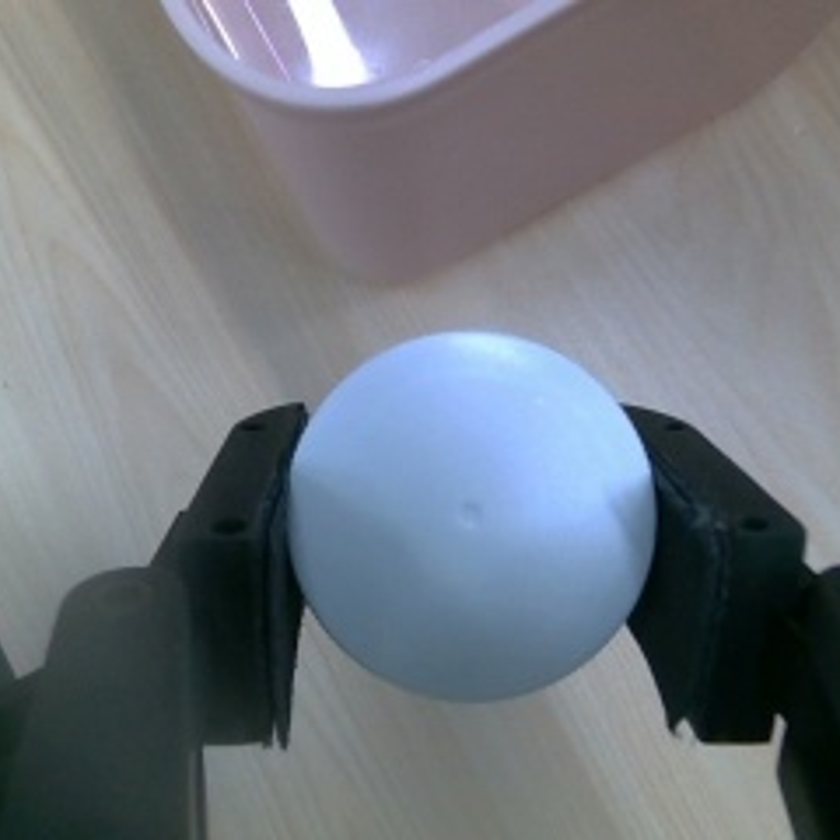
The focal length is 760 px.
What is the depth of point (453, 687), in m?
0.084
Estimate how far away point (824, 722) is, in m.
0.066
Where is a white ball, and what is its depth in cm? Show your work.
Pixel: (474, 498)
Edges: (288, 516), (652, 516)
Size in the image = 652 - 288 = 364 px
Real size ≈ 4.1 cm
Depth = focal length × real size / size in the image = 760 × 4.1 / 364 = 8.6 cm
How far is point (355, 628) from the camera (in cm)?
8.4
